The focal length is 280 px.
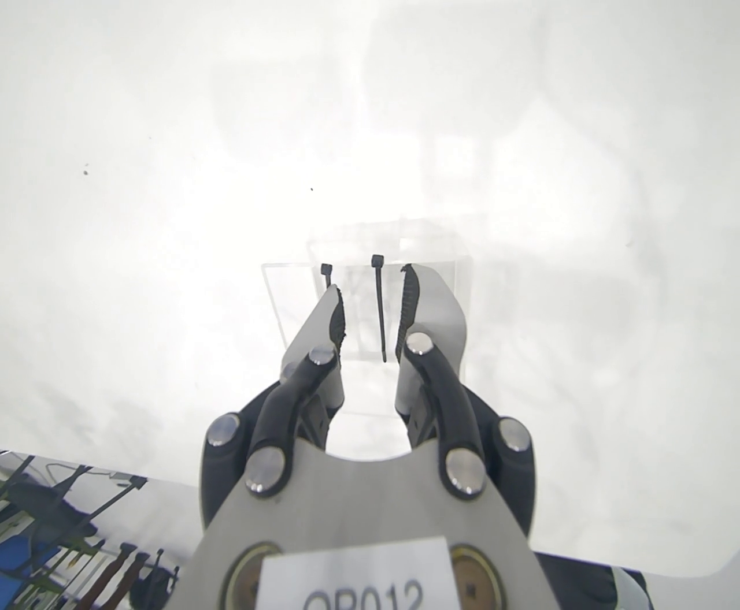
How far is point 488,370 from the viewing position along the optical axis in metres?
0.16

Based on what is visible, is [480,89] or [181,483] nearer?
[480,89]

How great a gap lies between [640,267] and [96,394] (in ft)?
1.58

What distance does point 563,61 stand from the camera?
96 mm

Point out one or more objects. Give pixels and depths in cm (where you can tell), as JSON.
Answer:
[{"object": "upright zip tie", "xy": [380, 307]}, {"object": "clear holder", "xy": [276, 300]}, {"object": "bench", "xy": [144, 173], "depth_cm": 15.4}]

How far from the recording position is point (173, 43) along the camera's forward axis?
0.393ft

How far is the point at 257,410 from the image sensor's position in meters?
0.07

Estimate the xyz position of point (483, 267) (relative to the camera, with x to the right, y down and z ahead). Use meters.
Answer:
(0.057, -0.013, 0.137)

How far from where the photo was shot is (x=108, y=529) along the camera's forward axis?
3.04m

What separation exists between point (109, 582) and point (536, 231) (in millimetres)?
6107

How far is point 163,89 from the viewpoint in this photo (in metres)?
0.13

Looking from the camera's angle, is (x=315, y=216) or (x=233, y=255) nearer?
(x=315, y=216)

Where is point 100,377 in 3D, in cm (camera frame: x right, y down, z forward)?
(-29.2, 9.1, 26.7)

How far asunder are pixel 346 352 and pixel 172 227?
141mm

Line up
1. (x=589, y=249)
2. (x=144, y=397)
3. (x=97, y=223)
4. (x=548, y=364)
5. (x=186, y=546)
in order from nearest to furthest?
(x=589, y=249), (x=548, y=364), (x=97, y=223), (x=144, y=397), (x=186, y=546)

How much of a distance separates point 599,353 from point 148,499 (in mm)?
3724

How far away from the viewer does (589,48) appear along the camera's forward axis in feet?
0.30

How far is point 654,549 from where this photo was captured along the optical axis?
20.3 centimetres
